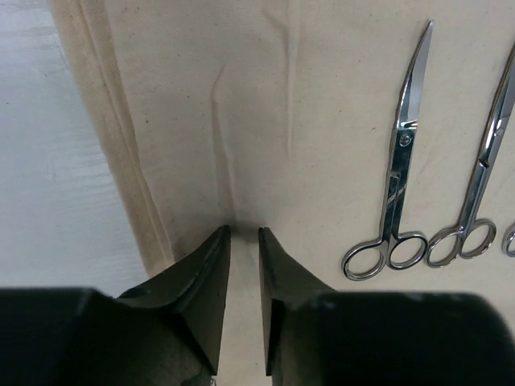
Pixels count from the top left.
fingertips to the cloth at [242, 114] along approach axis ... 0.019 metres.
